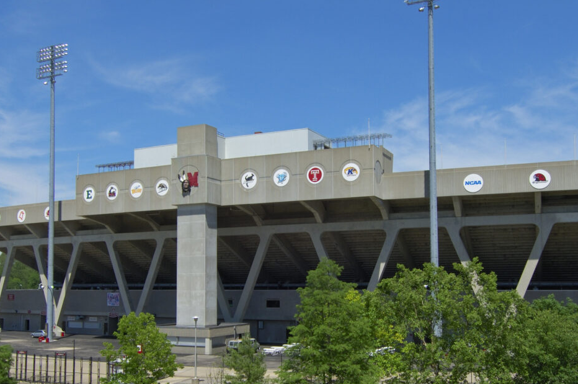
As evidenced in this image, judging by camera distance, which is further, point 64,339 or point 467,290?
point 64,339

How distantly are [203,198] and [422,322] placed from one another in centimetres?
2928

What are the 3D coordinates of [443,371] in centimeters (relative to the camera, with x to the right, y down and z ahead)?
(604, 707, 2398)

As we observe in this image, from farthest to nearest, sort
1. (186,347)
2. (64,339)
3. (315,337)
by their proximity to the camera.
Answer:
1. (64,339)
2. (186,347)
3. (315,337)

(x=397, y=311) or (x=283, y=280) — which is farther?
(x=283, y=280)

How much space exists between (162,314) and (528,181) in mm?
39928

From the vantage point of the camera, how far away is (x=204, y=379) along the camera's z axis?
38297 millimetres

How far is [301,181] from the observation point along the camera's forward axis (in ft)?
163

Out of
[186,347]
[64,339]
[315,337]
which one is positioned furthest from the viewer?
[64,339]

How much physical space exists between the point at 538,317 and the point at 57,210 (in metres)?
50.4

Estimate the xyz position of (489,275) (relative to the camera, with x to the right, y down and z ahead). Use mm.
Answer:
(7849, 3320, 24335)

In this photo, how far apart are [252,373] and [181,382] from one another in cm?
1373

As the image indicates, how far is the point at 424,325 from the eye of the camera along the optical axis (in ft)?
80.8

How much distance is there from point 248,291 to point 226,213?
7453mm

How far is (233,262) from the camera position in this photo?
2440 inches

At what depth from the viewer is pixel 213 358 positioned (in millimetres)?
47424

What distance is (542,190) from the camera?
43.5 meters

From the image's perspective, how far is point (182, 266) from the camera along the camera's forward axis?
51565 mm

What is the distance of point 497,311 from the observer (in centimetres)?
2382

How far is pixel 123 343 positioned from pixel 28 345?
39010mm

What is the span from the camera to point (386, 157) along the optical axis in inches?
1942

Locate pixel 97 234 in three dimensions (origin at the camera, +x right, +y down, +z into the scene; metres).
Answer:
(-19.40, 4.46, 63.63)

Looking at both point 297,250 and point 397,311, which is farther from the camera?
point 297,250
